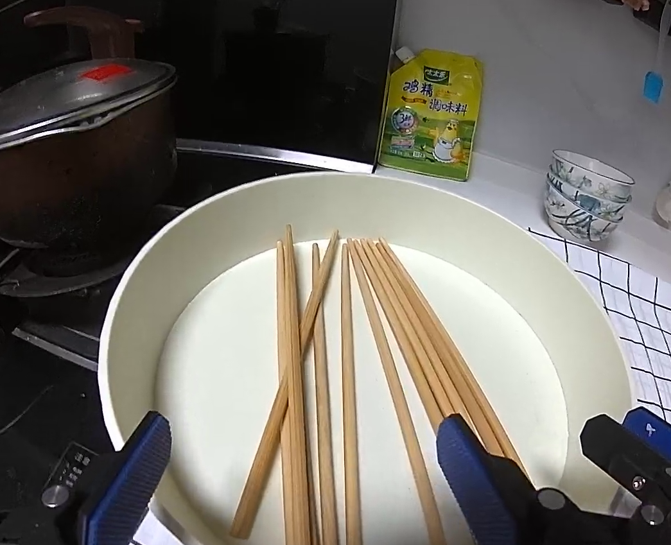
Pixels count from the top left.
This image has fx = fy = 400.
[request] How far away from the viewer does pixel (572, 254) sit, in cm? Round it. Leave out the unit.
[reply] 39
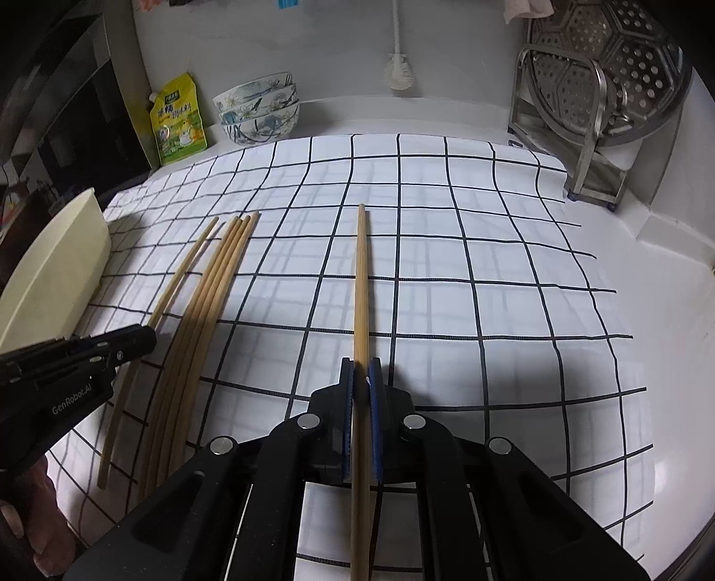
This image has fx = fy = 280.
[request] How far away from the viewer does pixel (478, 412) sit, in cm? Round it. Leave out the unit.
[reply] 11
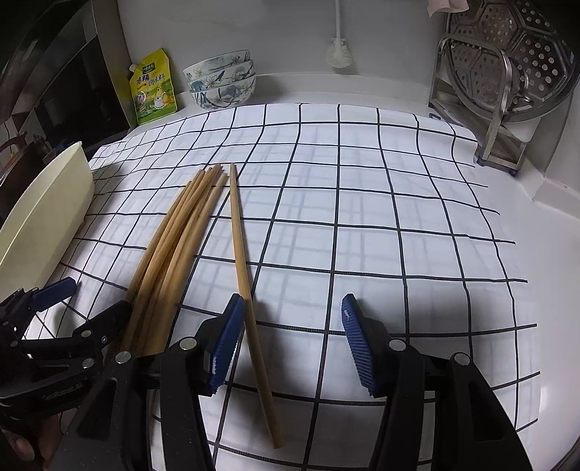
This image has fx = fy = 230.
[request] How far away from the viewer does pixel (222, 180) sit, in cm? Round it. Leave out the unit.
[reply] 21
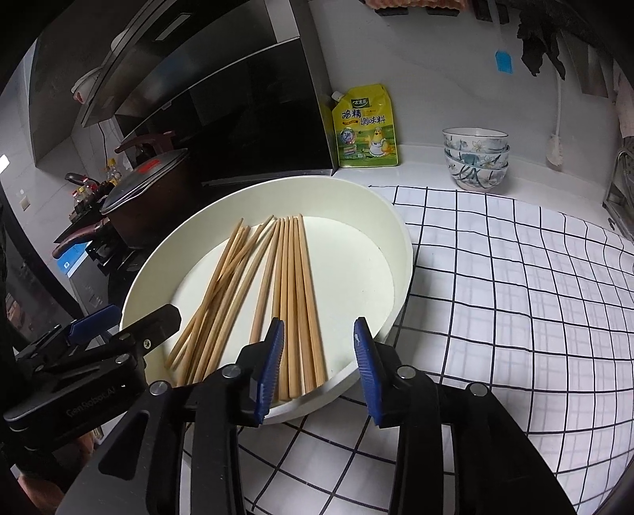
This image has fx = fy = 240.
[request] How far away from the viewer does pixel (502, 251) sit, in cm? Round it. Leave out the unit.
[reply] 24
